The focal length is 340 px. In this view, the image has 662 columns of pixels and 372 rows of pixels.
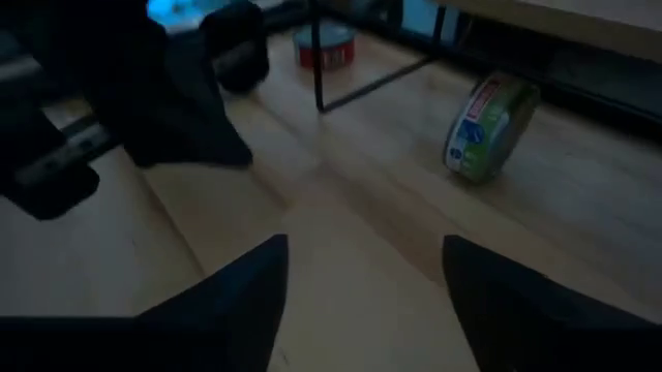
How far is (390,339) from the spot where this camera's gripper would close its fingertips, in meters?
0.111

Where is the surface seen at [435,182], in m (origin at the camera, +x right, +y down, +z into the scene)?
(0.087, -0.005, 0.286)

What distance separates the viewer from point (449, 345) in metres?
0.190

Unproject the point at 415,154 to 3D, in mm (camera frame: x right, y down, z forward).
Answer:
(76, -31, 313)

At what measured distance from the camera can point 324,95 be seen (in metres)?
0.395

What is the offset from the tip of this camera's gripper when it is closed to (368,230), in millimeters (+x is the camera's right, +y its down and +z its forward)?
(16, 14, 142)

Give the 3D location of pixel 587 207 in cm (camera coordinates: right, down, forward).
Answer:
(19.9, 1.5, 26.1)

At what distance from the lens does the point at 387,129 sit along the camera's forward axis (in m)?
0.344

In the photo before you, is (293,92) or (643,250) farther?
(293,92)

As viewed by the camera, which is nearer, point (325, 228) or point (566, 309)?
point (566, 309)

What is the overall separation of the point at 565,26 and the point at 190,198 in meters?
0.274

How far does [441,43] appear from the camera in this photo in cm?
44.2

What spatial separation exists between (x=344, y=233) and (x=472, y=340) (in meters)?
0.166

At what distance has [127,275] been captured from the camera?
230 mm

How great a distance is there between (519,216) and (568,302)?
218 mm

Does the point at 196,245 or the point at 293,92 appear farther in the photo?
the point at 293,92

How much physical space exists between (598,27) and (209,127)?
0.642ft

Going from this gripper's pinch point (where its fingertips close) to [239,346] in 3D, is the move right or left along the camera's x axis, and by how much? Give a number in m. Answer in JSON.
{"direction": "left", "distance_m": 0.029}

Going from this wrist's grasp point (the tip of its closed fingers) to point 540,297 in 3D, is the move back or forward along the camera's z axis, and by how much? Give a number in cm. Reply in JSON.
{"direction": "back", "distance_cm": 4.6}

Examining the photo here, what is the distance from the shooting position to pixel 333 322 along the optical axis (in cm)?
20.2

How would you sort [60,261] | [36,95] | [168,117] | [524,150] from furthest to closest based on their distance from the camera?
[36,95] > [524,150] > [60,261] > [168,117]

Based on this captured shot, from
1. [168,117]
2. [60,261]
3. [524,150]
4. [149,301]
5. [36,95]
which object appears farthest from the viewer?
[36,95]

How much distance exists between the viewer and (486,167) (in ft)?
0.856

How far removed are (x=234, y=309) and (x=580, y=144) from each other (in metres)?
0.366

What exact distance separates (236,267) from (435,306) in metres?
0.165

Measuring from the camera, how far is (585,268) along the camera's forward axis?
223mm

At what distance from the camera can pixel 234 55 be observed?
24.2 centimetres
